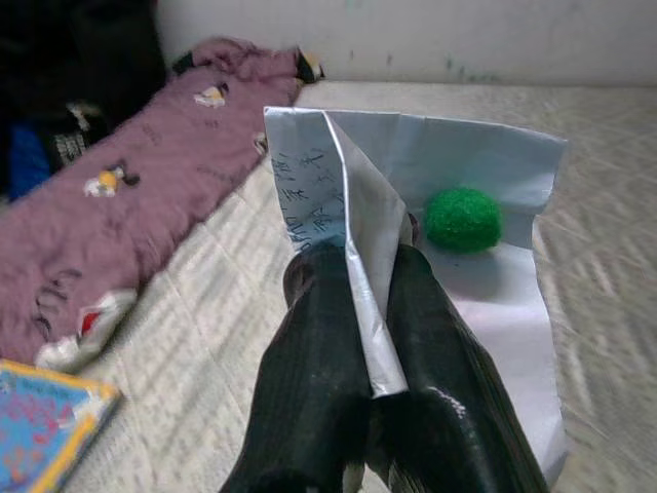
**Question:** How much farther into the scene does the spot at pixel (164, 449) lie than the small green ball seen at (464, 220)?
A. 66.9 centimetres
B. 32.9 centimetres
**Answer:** B.

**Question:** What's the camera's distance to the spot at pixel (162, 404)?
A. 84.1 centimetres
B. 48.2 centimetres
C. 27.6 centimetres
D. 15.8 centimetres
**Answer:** B.

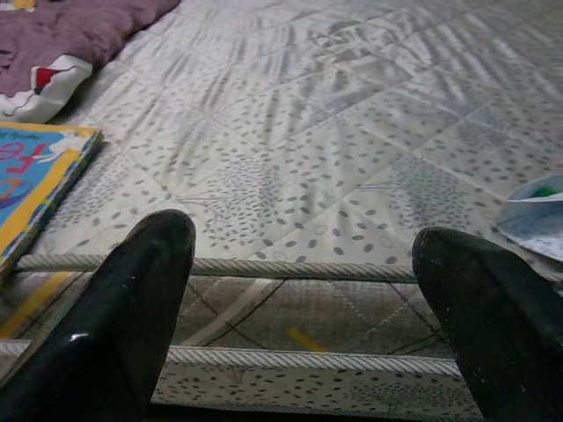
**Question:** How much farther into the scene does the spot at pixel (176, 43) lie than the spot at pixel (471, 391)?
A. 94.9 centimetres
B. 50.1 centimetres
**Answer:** B.

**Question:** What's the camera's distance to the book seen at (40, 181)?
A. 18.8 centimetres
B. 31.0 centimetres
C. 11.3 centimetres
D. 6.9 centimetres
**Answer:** B.

